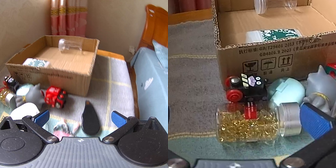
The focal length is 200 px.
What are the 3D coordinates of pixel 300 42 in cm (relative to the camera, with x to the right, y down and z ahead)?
(6.4, -5.2, 25.1)

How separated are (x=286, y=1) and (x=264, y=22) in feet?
0.357

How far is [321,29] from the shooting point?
383 mm

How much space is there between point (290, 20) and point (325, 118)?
340 millimetres

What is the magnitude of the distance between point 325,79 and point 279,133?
0.304 ft

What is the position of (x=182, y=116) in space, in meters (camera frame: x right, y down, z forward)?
(-0.091, 0.046, 0.255)

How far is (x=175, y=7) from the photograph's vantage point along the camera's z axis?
0.715 metres

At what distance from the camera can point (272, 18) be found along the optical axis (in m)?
0.422

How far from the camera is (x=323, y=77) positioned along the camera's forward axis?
0.251 m

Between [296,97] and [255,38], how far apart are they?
0.102 m

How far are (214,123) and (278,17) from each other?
0.282m

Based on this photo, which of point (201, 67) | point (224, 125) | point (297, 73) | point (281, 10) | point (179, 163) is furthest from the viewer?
point (281, 10)

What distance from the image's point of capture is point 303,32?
0.376 m

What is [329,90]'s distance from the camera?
24.0 centimetres

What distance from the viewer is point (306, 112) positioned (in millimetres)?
136

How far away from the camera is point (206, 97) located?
280mm

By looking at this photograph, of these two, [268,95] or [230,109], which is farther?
[268,95]

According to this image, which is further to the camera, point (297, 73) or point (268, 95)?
point (297, 73)

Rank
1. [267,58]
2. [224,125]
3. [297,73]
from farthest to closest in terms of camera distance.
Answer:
[297,73] → [267,58] → [224,125]

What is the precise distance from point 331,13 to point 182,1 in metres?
0.543

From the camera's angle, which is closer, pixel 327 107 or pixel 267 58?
pixel 327 107

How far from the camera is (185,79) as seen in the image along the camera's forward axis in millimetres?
303

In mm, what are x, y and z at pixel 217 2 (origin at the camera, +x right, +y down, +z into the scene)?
(-77, -183, 426)
